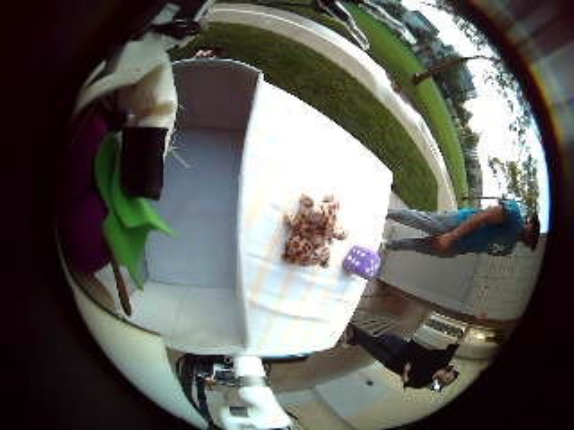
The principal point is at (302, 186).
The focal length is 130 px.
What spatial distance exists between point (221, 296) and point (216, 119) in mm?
320

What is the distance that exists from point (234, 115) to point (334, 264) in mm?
398

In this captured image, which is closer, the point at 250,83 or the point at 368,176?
the point at 250,83

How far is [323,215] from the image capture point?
216 mm

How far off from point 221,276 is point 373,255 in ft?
1.123

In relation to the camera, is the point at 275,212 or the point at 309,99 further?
the point at 309,99

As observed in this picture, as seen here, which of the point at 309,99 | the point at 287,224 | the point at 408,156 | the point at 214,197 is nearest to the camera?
the point at 214,197

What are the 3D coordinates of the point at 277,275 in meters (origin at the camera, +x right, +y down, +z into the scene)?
(-0.050, 0.168, 0.268)

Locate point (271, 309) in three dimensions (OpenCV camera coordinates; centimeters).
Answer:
(-6.6, 26.0, 25.5)

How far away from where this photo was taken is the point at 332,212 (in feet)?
0.758

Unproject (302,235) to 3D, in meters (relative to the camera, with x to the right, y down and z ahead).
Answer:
(0.004, 0.069, 0.240)

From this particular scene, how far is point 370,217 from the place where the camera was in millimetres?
393

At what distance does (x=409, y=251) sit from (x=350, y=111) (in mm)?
1865

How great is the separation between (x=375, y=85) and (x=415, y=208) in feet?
7.588

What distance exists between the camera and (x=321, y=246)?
0.238 metres

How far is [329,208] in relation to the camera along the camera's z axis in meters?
0.225

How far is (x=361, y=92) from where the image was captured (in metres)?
1.548

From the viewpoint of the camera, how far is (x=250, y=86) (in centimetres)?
13.7

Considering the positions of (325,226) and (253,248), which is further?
(253,248)

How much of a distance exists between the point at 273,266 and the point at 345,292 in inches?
9.85

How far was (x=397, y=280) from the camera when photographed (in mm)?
1252

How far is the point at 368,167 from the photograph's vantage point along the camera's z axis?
401 millimetres

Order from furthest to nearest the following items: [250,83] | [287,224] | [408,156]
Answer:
1. [408,156]
2. [287,224]
3. [250,83]
